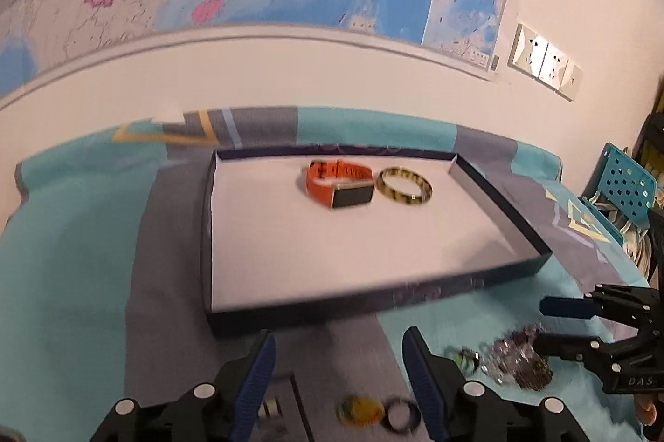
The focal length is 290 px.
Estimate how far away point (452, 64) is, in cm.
32.6
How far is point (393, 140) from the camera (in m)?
0.378
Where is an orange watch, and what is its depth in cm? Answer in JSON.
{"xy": [357, 191], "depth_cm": 24.8}
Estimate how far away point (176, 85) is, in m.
0.254
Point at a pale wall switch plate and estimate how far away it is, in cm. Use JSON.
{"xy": [528, 50], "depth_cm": 30.8}
